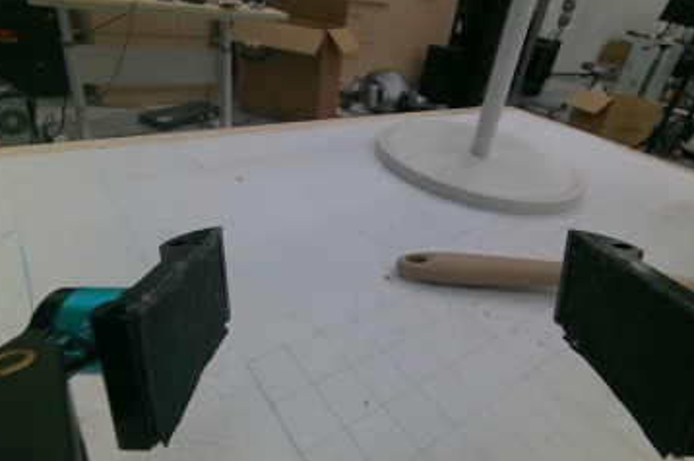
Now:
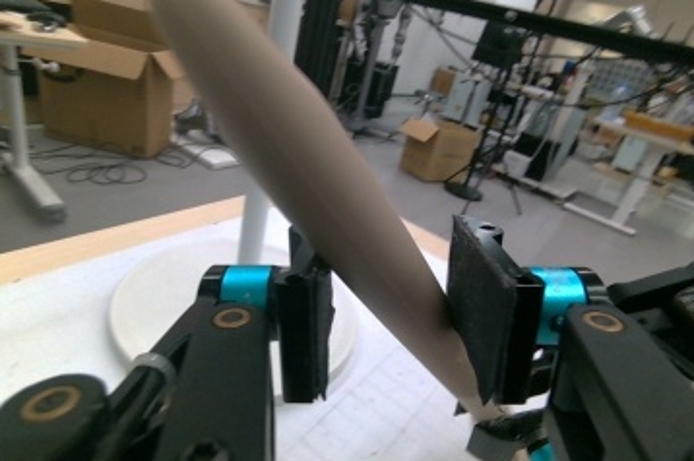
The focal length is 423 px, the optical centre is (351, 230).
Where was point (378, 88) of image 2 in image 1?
[539, 63]
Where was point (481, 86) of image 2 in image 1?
[669, 52]
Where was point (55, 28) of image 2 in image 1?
[263, 6]
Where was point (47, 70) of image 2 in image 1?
[248, 49]
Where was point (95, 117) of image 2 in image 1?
[278, 91]
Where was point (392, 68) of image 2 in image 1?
[554, 43]
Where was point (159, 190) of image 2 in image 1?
hidden
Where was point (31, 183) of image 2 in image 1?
hidden
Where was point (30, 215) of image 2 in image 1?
hidden
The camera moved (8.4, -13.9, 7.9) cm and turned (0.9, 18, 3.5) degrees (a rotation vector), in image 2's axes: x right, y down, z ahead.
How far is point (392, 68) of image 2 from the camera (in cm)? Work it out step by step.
In image 1: (554, 43)
Lens distortion: small
Corrected for the turn = (554, 43) rotated by (-0.9, -18, -3.5) degrees = (397, 60)
Disparity in y = 60 - 68 = -8 px, too small to triangulate
Depth by eye ~ 383.5 cm
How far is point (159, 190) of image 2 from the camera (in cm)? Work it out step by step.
In image 1: hidden, so can't triangulate
Depth by eye ~ 188.5 cm
